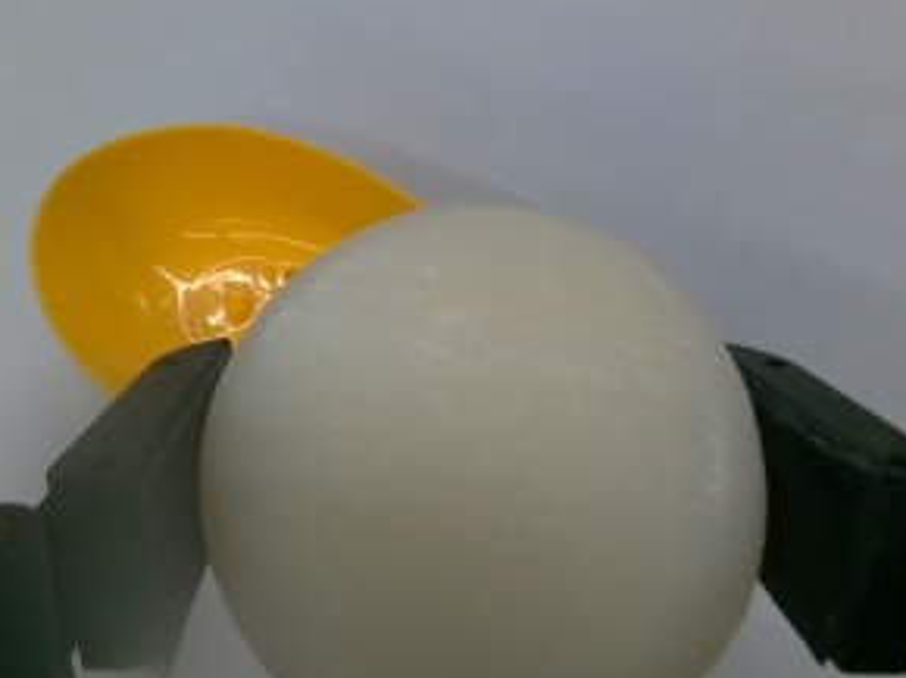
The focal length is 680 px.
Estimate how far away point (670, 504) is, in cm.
7.1
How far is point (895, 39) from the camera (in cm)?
21.5
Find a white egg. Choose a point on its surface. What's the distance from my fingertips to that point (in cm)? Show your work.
Where the fingertips would meet: at (455, 379), depth: about 11.2 cm
White egg: at (482, 488), depth: about 7.1 cm
Ahead = object depth - fingertip depth = 7.1 - 11.2 = -4.1 cm
Right of the fingertips: about 0.0 cm
Down from the fingertips: about 0.9 cm
Straight-line distance = sqrt(ahead^2 + right^2 + down^2) = sqrt((-4.1)^2 + 0.0^2 + 0.9^2) = 4.2 cm
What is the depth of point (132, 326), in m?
0.178
